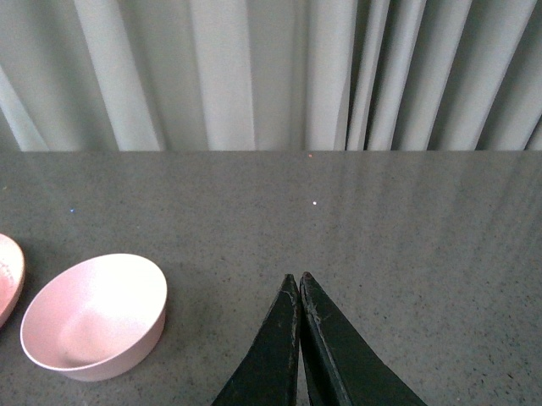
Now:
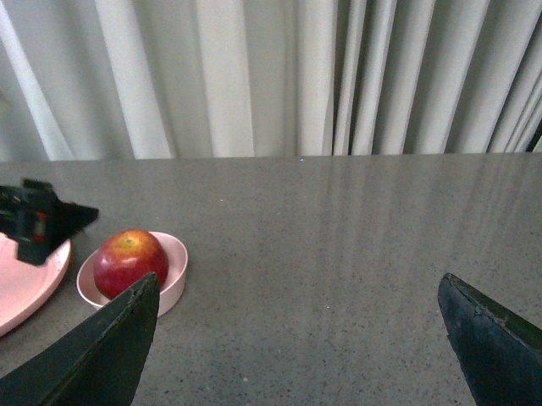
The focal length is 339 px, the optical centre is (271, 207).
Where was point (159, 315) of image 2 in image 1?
[128, 369]
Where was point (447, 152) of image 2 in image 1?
[479, 149]
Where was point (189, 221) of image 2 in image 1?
[175, 232]
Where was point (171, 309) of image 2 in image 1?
[145, 359]
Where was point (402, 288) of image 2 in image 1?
[439, 333]
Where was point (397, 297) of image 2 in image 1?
[433, 346]
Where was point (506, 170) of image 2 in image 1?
out of view
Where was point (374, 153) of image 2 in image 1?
[394, 148]
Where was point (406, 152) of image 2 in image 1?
[431, 148]
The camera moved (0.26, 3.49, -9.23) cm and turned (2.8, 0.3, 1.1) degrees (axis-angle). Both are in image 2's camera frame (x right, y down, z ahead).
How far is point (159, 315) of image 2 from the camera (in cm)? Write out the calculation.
Same point in image 1: (128, 369)
Lens distortion: small
Corrected for the turn = (128, 369) rotated by (-2.8, -0.3, -1.1) degrees = (126, 393)
Shift in y = 393 − 315 = 78 px
Pixels from centre = 393 − 207 = 186 px
Depth = (focal length × move down − pixels from centre × move ahead) / shift = (339 × 3.49 − 186 × (-9.23)) / 78 = (1183.11 − (-1716.78)) / 78 = 2899.89 / 78 = 37.2 cm
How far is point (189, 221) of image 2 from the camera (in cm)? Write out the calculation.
Same point in image 1: (175, 232)
Lens distortion: small
Corrected for the turn = (175, 232) rotated by (-2.8, -0.3, -1.1) degrees = (173, 251)
Shift in y = 251 − 221 = 30 px
Pixels from centre = 251 − 207 = 44 px
Depth = (focal length × move down − pixels from centre × move ahead) / shift = (339 × 3.49 − 44 × (-9.23)) / 30 = (1183.11 − (-406.12)) / 30 = 1589.23 / 30 = 53.0 cm
